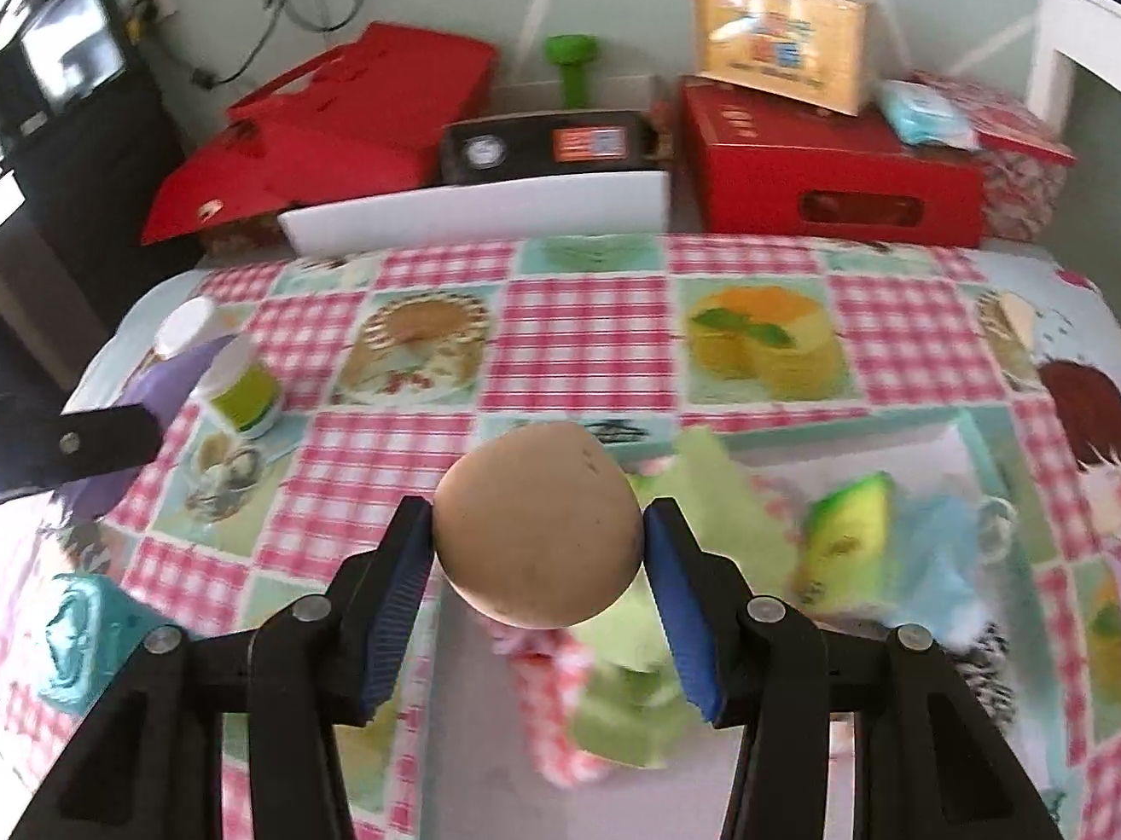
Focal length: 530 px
The estimated width of the tan egg-shaped squishy is 5 cm.
Depth comparison of the tan egg-shaped squishy and the white tray: the farther is the white tray.
